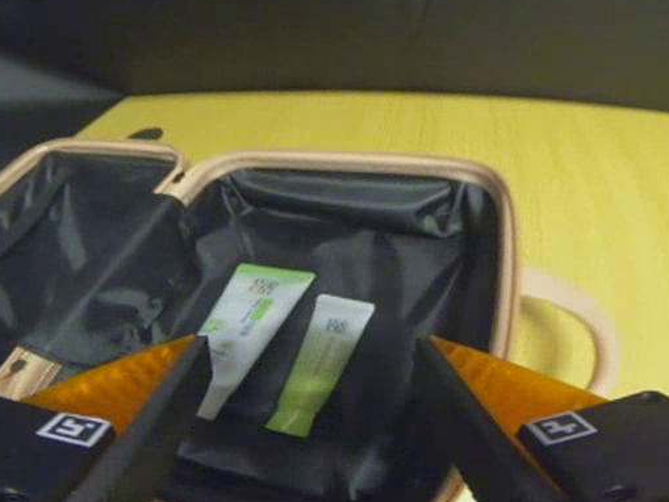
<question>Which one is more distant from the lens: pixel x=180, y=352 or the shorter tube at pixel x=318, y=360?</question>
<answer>the shorter tube at pixel x=318, y=360</answer>
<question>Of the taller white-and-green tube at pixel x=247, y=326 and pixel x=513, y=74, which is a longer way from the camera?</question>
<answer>pixel x=513, y=74</answer>
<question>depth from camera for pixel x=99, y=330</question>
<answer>~23.2 centimetres</answer>
